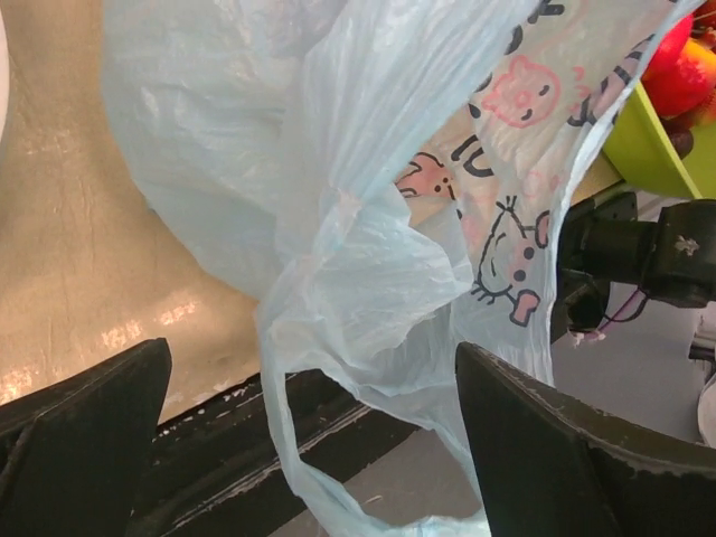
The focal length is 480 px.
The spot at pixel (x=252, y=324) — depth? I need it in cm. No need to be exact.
31 cm or so.
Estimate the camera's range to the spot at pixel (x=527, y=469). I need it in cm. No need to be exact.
Estimated at 9 cm.
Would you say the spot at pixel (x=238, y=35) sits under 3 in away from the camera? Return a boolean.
false
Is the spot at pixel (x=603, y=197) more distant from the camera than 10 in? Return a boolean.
true
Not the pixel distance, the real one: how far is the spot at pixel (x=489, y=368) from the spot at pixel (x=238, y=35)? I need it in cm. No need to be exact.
Estimated: 13 cm.
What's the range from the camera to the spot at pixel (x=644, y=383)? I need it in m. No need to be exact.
0.65 m or so.
